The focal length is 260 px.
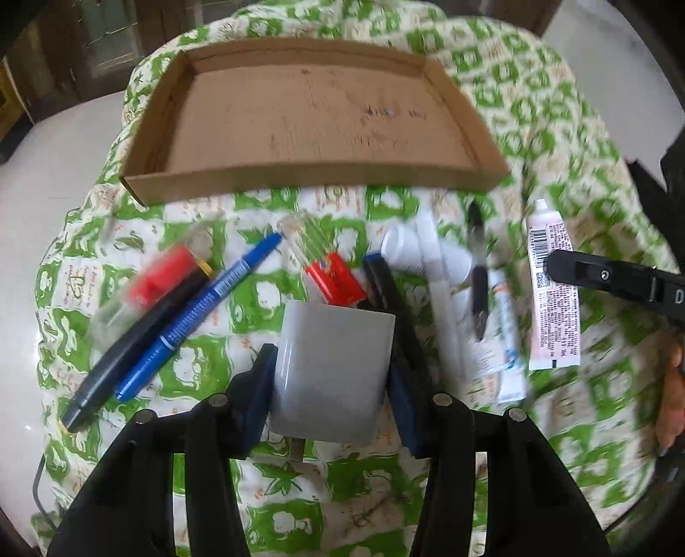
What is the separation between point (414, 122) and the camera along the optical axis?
23.0 centimetres

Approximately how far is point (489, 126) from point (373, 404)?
1.046ft

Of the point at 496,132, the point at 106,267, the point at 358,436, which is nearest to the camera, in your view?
the point at 358,436

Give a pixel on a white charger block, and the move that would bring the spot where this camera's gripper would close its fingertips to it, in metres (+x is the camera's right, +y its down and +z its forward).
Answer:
(332, 370), offset (0.001, 0.001, -0.028)

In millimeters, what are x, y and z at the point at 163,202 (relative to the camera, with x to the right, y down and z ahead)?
(-131, -62, 172)

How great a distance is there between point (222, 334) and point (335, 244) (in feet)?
0.312

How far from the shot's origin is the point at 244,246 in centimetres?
17.4

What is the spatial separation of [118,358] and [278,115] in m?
0.241

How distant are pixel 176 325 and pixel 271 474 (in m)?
0.111

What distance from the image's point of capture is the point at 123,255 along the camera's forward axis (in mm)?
156

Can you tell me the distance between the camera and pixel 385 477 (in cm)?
13.7

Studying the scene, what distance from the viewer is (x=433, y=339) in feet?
0.538

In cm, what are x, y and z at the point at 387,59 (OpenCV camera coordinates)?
(7.1, -27.2, 23.3)

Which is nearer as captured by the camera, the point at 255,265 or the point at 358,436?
the point at 358,436

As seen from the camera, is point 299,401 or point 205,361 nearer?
point 299,401

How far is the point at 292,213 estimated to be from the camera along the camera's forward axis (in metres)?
0.184

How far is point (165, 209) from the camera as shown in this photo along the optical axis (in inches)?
6.81

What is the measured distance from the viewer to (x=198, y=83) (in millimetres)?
214

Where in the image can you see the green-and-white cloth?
[534, 128]

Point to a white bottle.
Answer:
(402, 248)
